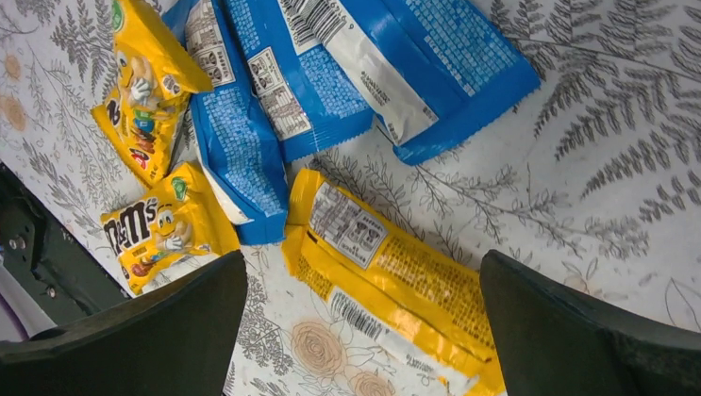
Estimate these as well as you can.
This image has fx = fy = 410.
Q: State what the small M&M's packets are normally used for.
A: Holding candy to eat
Q: Report the depth value at pixel <181, 110>. Use m.
A: 0.214 m
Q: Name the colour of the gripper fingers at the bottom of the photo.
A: Black
Q: For this image, determine the depth of pixel <249, 254>. Use m.
A: 0.257 m
Q: Camera distance of pixel <139, 270>? Use m.
A: 0.280 m
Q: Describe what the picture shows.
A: Blue and yellow snack packets, including two small M&M's packets, lie on a pale surface with a fern and flower pattern, with dark gripper fingers at the bottom edge.
Q: Which is closer to the camera if you compare pixel <582, 29> and pixel <466, 379>?
A: pixel <582, 29>
